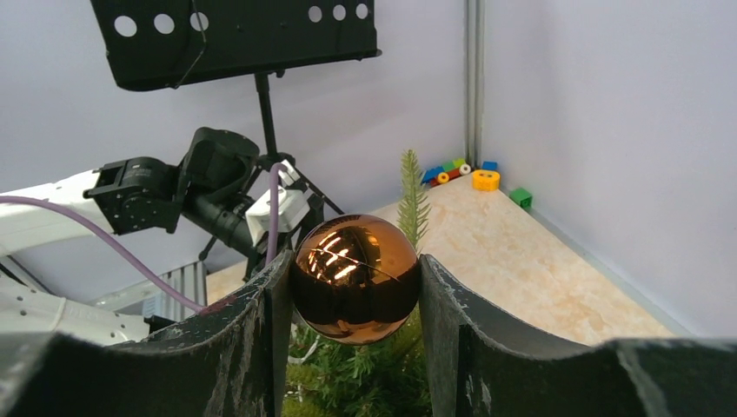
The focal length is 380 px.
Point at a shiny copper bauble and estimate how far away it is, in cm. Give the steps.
Location: (354, 269)
Edge pixels: (318, 332), (391, 225)
Apparent span = sqrt((391 - 318)^2 + (332 - 225)^2) = 130 px
Actual span: about 4.4 cm
Depth = focal length * actual span / apparent span = 380 * 4.4 / 130 = 12.9 cm
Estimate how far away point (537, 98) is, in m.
0.72
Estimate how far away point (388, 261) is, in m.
0.12
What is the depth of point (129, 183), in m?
0.39
